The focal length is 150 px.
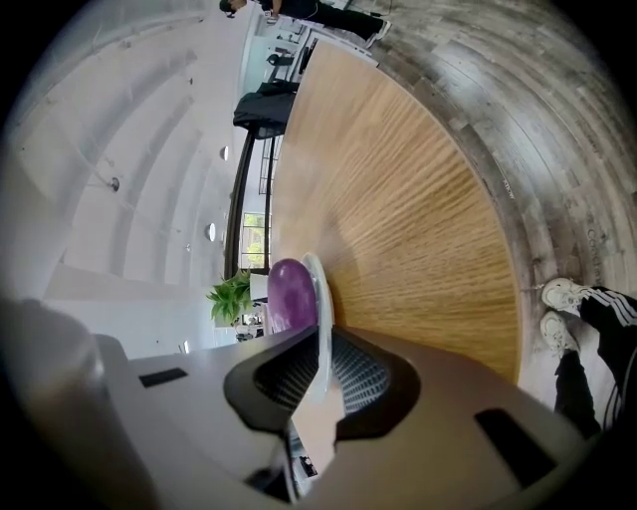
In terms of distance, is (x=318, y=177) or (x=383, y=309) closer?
(x=383, y=309)

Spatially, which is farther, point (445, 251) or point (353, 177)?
point (353, 177)

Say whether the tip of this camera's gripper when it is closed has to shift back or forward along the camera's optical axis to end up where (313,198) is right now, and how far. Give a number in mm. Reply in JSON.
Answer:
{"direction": "forward", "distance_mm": 84}

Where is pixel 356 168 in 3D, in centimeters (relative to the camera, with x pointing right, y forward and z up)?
(2.6, 10.2, 6.3)

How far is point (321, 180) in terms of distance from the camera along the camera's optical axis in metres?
0.162

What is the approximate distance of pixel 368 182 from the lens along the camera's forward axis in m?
0.091

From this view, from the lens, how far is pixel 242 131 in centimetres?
452.3

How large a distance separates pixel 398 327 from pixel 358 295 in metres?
0.037

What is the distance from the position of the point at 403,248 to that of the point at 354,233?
0.043 metres

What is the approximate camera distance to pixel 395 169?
0.230ft

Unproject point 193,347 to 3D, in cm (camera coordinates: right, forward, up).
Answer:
(-391.8, 332.2, -288.4)

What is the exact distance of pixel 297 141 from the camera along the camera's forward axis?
0.997ft

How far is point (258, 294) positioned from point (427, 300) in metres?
0.570

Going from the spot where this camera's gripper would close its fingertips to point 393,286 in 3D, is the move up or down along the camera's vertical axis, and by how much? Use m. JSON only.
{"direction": "up", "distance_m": 0.036}

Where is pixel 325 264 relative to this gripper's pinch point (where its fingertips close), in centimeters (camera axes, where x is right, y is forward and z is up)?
(1.1, 3.9, 4.2)

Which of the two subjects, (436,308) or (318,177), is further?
(318,177)

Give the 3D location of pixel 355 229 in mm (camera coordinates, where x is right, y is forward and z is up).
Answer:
(25, 105, 17)

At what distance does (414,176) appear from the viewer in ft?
0.196

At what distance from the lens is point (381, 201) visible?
0.266 ft

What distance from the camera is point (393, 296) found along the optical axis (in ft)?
0.239

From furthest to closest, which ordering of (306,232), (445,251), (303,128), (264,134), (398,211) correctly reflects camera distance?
(264,134) → (303,128) → (306,232) → (398,211) → (445,251)

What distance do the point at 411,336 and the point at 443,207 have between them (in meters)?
0.068

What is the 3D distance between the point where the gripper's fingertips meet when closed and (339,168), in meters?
0.133

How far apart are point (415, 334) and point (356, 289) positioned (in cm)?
4.7

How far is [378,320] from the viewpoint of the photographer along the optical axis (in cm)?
8.1

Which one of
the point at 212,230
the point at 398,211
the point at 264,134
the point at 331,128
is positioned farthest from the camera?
the point at 212,230
